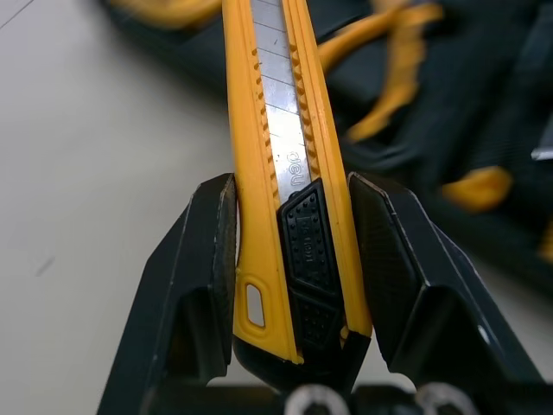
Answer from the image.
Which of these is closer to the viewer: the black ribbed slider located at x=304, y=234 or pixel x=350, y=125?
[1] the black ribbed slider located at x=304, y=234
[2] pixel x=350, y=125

[1]

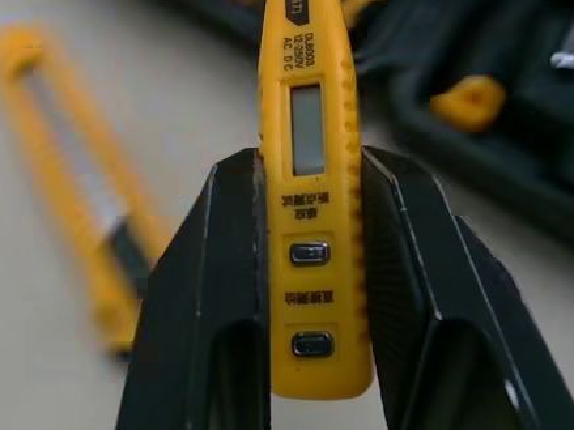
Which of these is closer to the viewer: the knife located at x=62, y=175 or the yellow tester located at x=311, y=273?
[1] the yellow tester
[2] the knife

[1]

